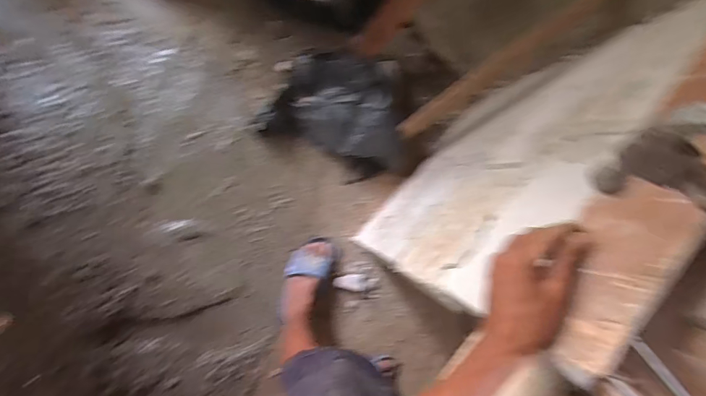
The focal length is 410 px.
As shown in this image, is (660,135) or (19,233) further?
(19,233)

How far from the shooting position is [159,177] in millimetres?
1137

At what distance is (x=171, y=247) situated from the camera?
1146mm

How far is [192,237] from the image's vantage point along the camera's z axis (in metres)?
1.169

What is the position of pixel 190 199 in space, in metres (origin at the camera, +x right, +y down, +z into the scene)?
(-0.463, 0.003, 1.165)

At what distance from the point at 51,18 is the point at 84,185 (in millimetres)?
485

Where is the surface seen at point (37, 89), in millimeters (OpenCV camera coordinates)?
(-836, -287, 1084)

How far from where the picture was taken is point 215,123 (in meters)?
1.180

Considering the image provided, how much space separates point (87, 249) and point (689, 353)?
49.13 inches

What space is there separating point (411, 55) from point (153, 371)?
116.4 centimetres

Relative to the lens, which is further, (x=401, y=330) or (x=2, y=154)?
(x=401, y=330)

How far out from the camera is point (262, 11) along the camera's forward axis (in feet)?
3.883

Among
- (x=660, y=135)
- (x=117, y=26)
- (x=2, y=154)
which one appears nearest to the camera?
(x=660, y=135)

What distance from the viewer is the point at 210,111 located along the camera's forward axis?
117.9 cm

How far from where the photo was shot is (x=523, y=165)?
703 millimetres

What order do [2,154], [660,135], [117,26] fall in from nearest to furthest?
[660,135] → [2,154] → [117,26]

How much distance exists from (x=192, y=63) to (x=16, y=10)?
0.474 m

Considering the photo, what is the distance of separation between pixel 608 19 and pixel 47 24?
137.3cm

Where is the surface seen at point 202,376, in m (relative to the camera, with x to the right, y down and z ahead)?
(-0.431, 0.512, 1.172)

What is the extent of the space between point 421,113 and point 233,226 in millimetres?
629

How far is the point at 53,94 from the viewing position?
1093 mm

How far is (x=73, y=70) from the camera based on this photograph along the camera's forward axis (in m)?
1.119

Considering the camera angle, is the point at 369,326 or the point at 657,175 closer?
the point at 657,175
